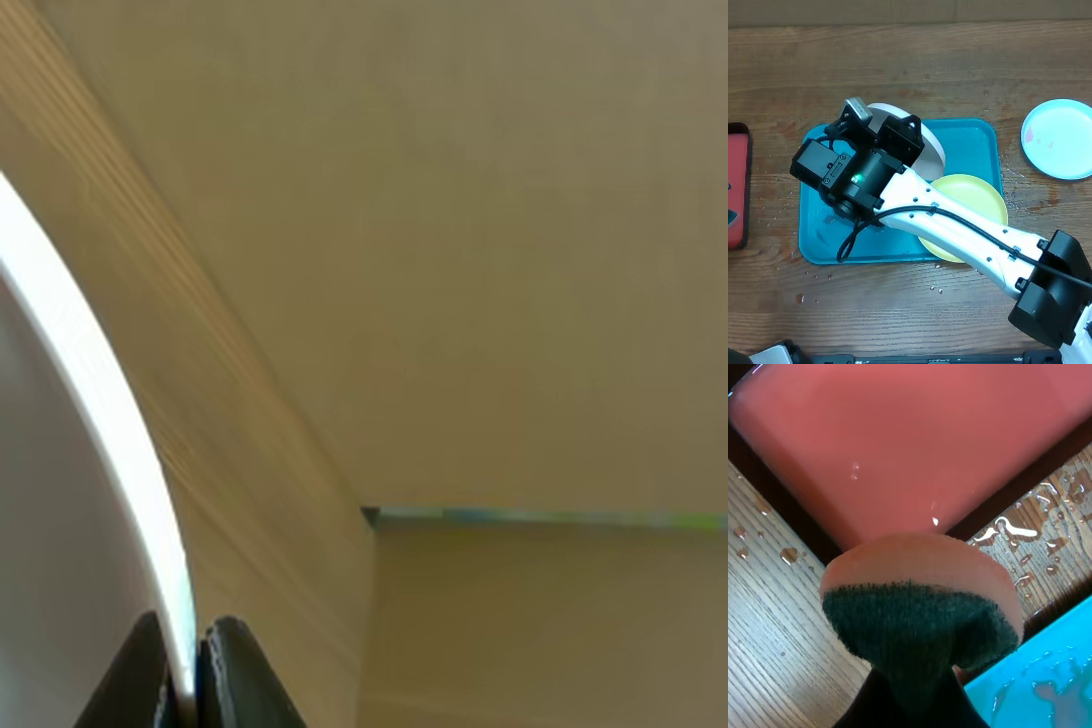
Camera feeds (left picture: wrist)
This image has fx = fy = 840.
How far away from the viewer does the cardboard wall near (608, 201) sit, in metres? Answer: 0.559 m
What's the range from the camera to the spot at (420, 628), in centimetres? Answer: 87.0 cm
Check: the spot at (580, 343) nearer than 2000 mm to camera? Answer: Yes
